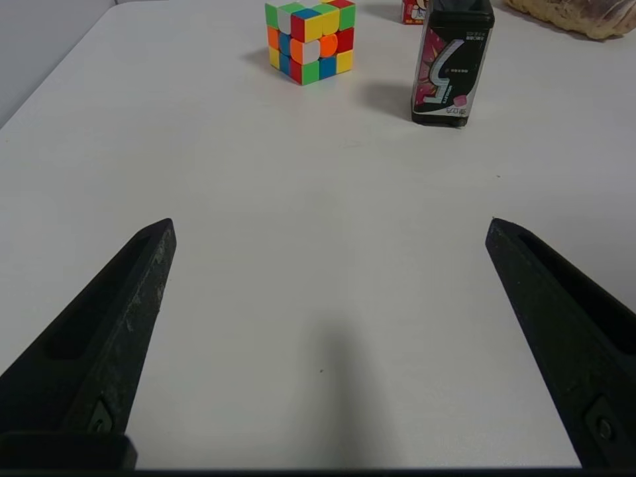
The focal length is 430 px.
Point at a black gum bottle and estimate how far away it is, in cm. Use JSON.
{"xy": [452, 66], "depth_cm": 28.1}
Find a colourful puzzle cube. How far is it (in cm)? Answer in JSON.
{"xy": [311, 40], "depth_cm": 34.2}
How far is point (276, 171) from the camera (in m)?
0.284
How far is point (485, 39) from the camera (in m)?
0.265
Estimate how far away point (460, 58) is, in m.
0.275
